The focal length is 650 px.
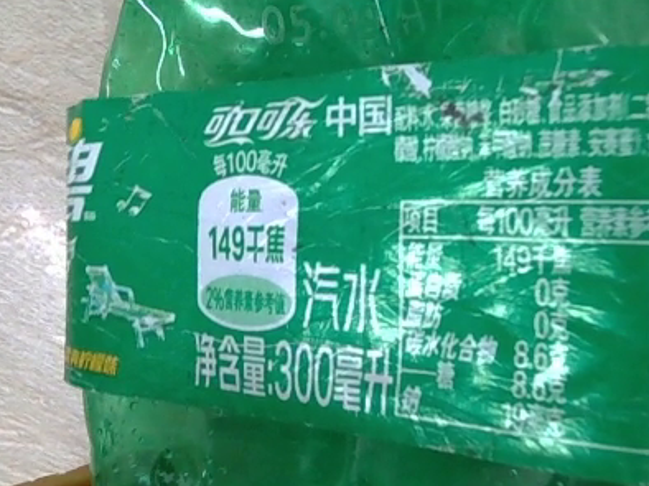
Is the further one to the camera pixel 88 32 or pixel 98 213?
pixel 88 32

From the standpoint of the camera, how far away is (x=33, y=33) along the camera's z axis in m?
0.099

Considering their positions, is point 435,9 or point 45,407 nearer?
point 435,9

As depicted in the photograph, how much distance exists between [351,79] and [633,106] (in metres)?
0.023

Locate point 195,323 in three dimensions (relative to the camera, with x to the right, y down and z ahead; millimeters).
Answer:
(-12, 7, 61)

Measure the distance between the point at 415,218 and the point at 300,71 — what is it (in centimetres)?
2.1

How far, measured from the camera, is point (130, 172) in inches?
2.55

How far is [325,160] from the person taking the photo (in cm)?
5.7

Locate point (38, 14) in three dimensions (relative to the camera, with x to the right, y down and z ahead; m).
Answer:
(-0.042, -0.034, 0.099)

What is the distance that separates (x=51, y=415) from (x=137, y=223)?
0.059 meters

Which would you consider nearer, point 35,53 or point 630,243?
point 630,243

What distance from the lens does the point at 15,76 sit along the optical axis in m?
0.101

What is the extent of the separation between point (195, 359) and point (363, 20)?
3.6 cm

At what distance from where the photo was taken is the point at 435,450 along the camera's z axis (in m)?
0.055

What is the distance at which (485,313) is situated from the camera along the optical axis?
0.168 feet

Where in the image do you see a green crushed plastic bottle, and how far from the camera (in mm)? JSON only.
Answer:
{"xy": [392, 269], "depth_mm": 54}

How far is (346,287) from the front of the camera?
0.183 feet

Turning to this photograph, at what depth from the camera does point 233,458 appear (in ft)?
0.201
